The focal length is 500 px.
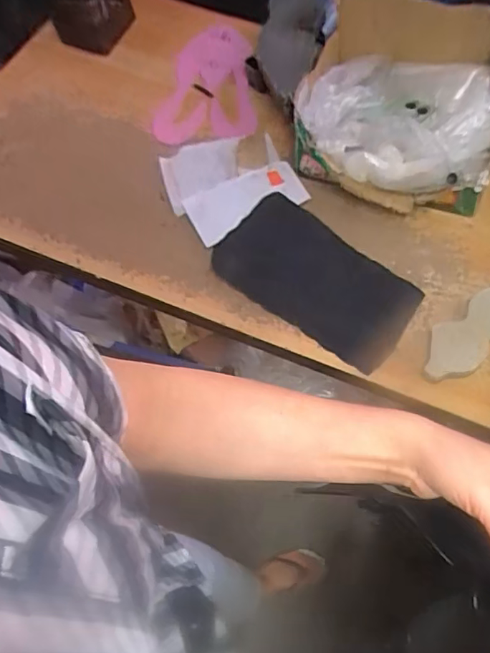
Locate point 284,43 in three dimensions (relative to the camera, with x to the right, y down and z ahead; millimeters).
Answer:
(90, -430, 969)

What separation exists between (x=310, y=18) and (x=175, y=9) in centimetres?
30.1

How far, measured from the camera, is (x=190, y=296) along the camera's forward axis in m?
0.80

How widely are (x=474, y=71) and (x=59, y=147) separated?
71.2cm

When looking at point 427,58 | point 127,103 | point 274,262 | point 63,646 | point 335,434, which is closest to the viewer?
point 63,646

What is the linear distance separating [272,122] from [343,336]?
1.477 feet

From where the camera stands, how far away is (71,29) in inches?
45.63

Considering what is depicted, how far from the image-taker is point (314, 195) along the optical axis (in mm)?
881

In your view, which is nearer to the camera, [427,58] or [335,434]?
[335,434]

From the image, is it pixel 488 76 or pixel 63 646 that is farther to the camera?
pixel 488 76

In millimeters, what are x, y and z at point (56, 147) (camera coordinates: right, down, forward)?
(-301, -275, 1078)

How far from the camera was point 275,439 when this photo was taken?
0.34m

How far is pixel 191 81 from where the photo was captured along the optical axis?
109.8 centimetres

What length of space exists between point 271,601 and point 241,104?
3.443 ft

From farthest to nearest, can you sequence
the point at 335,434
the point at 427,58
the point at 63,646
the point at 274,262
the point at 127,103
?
1. the point at 127,103
2. the point at 427,58
3. the point at 274,262
4. the point at 335,434
5. the point at 63,646

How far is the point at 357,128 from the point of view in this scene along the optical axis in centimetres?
87.6

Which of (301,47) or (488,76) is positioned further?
(301,47)

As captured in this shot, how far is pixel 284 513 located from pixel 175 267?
0.74 metres

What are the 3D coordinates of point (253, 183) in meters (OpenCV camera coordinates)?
(0.032, -0.200, 0.891)

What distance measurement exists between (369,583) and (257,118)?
101.8 centimetres

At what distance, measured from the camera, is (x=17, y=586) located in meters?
0.20

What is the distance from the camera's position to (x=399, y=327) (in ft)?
2.32

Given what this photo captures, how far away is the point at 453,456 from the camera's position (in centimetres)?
28.9
